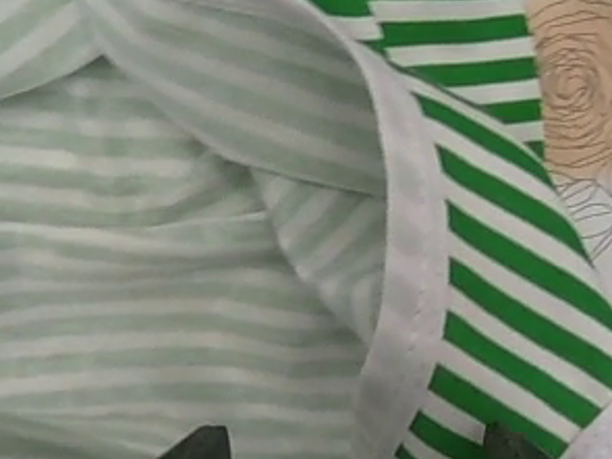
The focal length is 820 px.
**From this vantage point, how far off is pixel [411, 100]? Roughly is fine.**
16 centimetres.

**Which is the closer of the two, pixel [206, 115] or pixel [447, 156]?**
Pixel [447, 156].

**what depth is pixel [44, 63] at
Roughly is fine.**
20 centimetres.

**what is distance of pixel [403, 453] to the camera
Roughly is fine.**
17 centimetres.

**From the camera, how far is pixel [326, 102]? Roughly is fine.**
18 centimetres.

**In three-dimensional space, how far apart are pixel [403, 453] and pixel [411, 100]? Roughly is fine.**
7 centimetres.

**Looking at this photo, what's the depth of pixel [208, 360]? Roughly is fine.**
22 centimetres.

